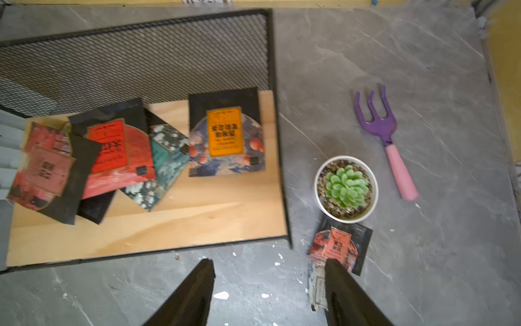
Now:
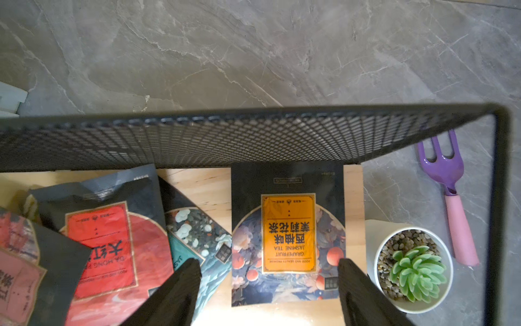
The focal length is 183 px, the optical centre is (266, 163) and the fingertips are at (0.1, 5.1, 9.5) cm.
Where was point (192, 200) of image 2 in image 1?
[165, 120]
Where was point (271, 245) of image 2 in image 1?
[214, 139]
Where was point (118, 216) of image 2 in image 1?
[119, 126]
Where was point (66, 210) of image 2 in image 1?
[88, 125]
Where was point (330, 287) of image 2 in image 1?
[253, 163]
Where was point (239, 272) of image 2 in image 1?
[194, 158]
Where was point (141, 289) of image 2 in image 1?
[131, 167]
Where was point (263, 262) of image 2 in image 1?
[209, 150]
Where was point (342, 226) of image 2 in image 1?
[259, 125]
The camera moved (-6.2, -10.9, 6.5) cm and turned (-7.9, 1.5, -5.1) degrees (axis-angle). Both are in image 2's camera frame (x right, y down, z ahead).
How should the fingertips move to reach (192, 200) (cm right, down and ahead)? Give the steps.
In image 1: (165, 120)
Lens distortion: small
Without the rotation = (165, 120) rotated by (7.9, -1.5, 5.1) degrees = (159, 82)
Shift in y = 82 - 200 = -118 px
Pixels from centre = 82 - 163 = -81 px
Depth = (focal length * move down - pixels from centre * move ahead) / shift = (183 * (-10.9) - (-81) * 6.5) / (-118) = (-1994.7 - (-526.5)) / (-118) = -1468.2 / (-118) = 12.4 cm
Right of the camera: about -5.0 cm
Down from the camera: about 2.3 cm
Offset = (right, down, depth) - fingertips = (-5.0, 2.3, 12.4) - (0.1, 5.1, 9.5) = (-5.1, -2.8, 2.9) cm
Would the fingertips close on that exact spot? no
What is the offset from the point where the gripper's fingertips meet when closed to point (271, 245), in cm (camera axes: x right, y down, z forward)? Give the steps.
In image 1: (214, 139)
Lens distortion: small
Without the rotation = (214, 139) rotated by (7.9, -1.5, 5.1) degrees = (211, 107)
Shift in y = 107 - 245 = -138 px
Pixels from centre = 107 - 163 = -56 px
Depth = (focal length * move down - pixels from centre * move ahead) / shift = (183 * (-10.9) - (-56) * 6.5) / (-138) = (-1994.7 - (-364)) / (-138) = -1630.7 / (-138) = 11.8 cm
Right of the camera: about 0.4 cm
Down from the camera: about 4.9 cm
Offset = (right, down, depth) - fingertips = (0.4, 4.9, 11.8) - (0.1, 5.1, 9.5) = (0.3, -0.2, 2.3) cm
Would the fingertips close on that exact spot? no
